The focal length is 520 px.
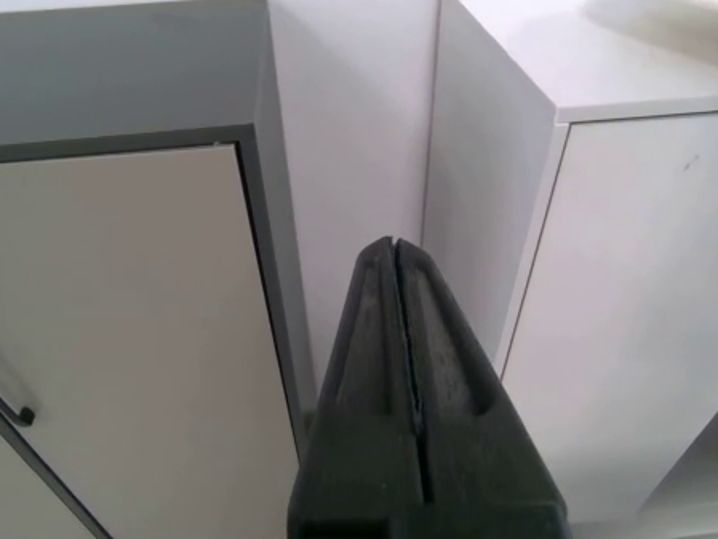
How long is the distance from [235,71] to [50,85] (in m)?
0.135

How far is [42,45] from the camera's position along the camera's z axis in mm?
439

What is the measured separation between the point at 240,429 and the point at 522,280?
0.299 meters

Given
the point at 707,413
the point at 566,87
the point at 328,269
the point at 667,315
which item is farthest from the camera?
the point at 328,269

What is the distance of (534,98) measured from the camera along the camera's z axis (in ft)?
1.115

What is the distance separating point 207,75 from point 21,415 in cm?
33.4

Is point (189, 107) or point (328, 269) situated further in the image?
point (328, 269)

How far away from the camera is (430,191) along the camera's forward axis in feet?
2.107

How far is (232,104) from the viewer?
34.5cm

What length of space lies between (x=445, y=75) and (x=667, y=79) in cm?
23.9

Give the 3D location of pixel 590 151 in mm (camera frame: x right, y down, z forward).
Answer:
(146, -74, 330)

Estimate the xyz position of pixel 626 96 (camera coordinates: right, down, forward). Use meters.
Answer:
(0.163, -0.105, 0.320)

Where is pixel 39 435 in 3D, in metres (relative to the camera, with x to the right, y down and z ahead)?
(-0.298, 0.155, 0.476)

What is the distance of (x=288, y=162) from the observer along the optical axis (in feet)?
2.069

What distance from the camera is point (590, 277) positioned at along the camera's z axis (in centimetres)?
40.4

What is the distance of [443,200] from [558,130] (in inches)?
10.52

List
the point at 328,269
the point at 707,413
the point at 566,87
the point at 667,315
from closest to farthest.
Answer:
the point at 566,87
the point at 667,315
the point at 707,413
the point at 328,269

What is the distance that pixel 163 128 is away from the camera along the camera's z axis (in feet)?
1.067

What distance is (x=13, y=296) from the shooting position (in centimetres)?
36.6

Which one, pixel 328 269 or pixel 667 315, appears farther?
pixel 328 269

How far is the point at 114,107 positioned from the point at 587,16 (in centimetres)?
38.1

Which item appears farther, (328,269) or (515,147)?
(328,269)

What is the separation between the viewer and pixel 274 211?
0.388 meters
